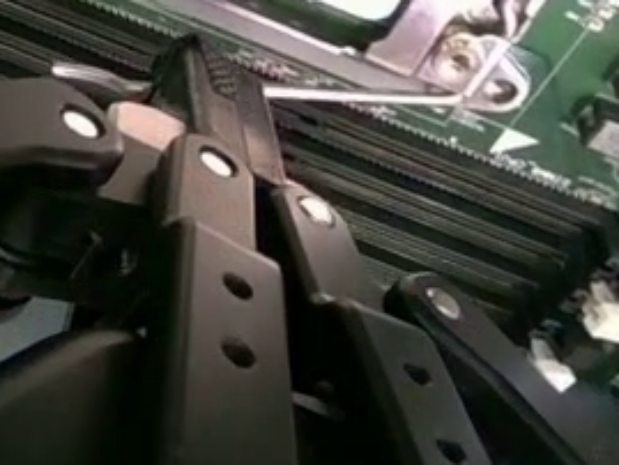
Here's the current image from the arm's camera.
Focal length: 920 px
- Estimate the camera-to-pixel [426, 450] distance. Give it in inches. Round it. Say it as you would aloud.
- Four inches.
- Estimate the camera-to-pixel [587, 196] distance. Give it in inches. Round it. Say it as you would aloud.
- Eight inches.
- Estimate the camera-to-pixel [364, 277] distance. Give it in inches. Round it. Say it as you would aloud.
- Five inches.
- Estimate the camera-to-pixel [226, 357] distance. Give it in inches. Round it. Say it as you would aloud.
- Three inches.
